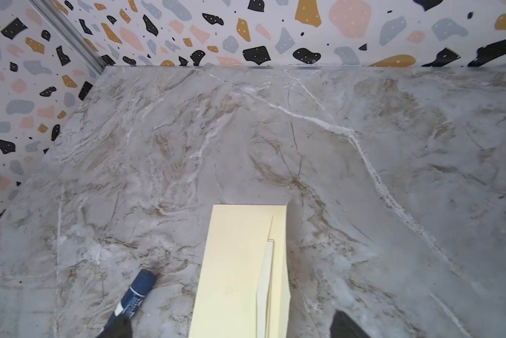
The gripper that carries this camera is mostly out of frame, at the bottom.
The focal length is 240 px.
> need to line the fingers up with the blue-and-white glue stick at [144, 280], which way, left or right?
Left
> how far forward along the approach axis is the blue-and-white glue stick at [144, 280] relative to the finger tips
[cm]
17.9 cm
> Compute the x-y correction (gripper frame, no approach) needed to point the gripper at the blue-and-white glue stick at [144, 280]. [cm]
11.7 cm to the left and 16.4 cm down
